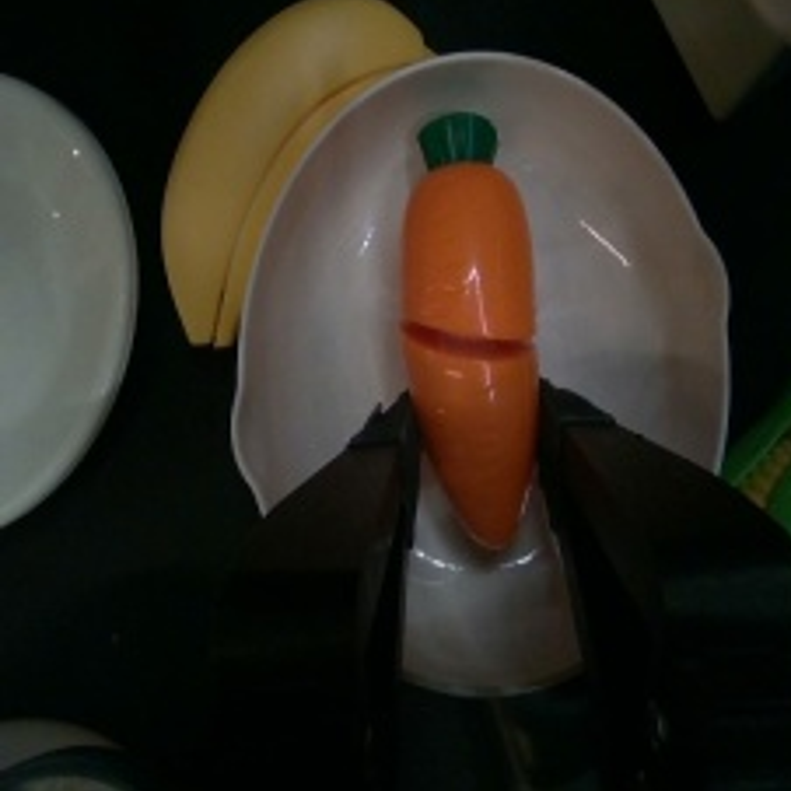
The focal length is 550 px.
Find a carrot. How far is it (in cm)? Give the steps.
Pixel: (467, 320)
Endpoints: (409, 357), (534, 352)
Apparent size = √((534 - 409)² + (357 - 352)²) = 125 px
Actual size ≈ 3.0 cm
Distance = focal length × actual size / apparent size = 550 × 3.0 / 125 = 13.2 cm
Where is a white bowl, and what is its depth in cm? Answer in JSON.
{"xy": [645, 285], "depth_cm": 14.9}
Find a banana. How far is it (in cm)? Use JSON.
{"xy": [253, 131], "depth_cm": 14.3}
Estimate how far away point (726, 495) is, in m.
0.09
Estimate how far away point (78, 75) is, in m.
0.17
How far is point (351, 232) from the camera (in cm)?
15.1
